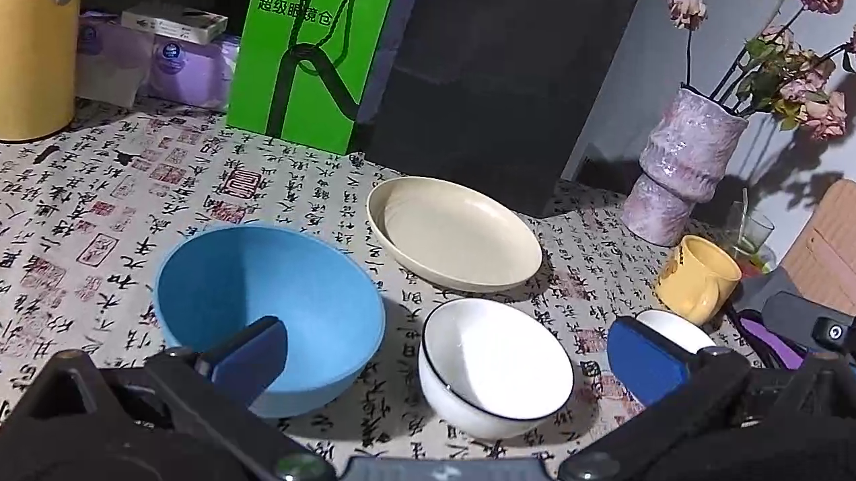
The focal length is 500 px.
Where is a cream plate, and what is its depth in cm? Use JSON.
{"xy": [454, 234], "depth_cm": 58.5}
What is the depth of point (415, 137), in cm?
66.2
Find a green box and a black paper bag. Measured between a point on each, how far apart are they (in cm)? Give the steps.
Green box: at (315, 38), depth: about 59.5 cm
Black paper bag: at (498, 72), depth: about 61.9 cm
Gap in the image plane: about 23.3 cm
Depth gap = 61.9 - 59.5 = 2.4 cm
Distance = sqrt(gap in the image plane^2 + depth gap^2) = sqrt(23.3^2 + 2.4^2) = 23.4 cm
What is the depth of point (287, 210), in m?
0.516
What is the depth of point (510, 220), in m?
0.610
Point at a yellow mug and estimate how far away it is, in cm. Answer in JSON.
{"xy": [700, 278], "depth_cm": 55.7}
